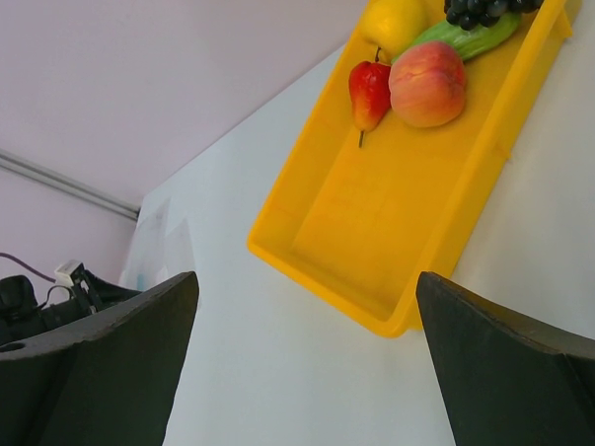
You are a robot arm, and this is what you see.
**Question:** Estimate the camera's range to the point at (x=456, y=399). Measure in inches. No need to be exact. Leave out the unit.
**Answer:** 5

**Question:** Estimate the camera's range to the point at (x=81, y=67). Measure in inches. No need to be exact. Leave out the unit.
**Answer:** 27

**Question:** Estimate the camera's range to the point at (x=426, y=435). Measure in inches. No need to be exact. Leave out the unit.
**Answer:** 12

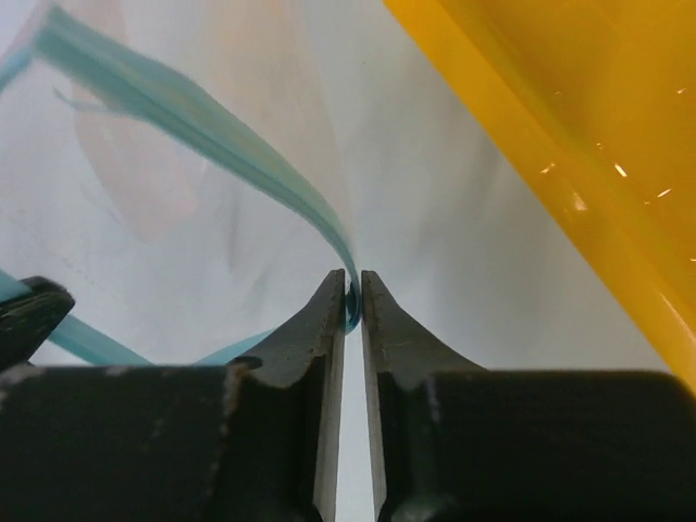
**Question:** Estimate the camera's range to the point at (x=556, y=97). Measure in inches. No need to be exact. Leave out the unit.
**Answer:** 7

**Question:** Estimate the camera's range to the point at (x=296, y=250). Measure in inches. No need to be exact. Leave out the unit.
**Answer:** 10

**Question:** Estimate the camera's range to the point at (x=410, y=287). Measure in inches. No need to be exact. Leave out the unit.
**Answer:** 9

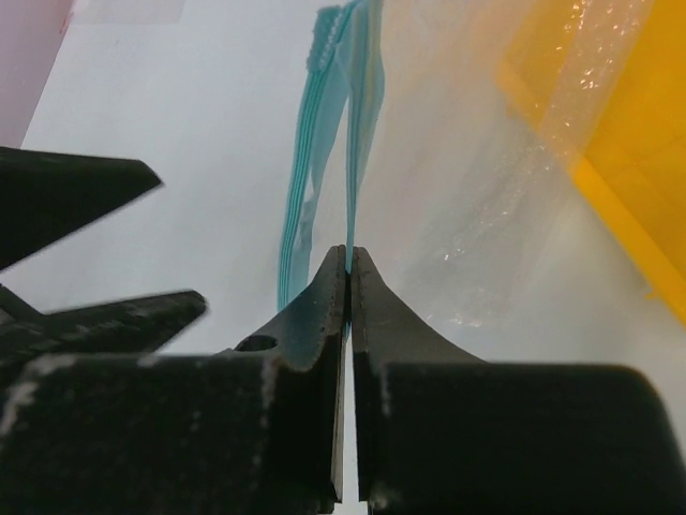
**Question:** Estimate the camera's range to the point at (x=20, y=87). Measure in inches. No need to be exact. Leave out the unit.
**Answer:** 22

**Question:** Estimate the camera's range to the point at (x=140, y=41). Measure in inches. No need to be exact. Leave out the unit.
**Answer:** 22

**Question:** Estimate the camera's range to the point at (x=491, y=94). Measure in inches. No need to be exact. Leave out the unit.
**Answer:** 14

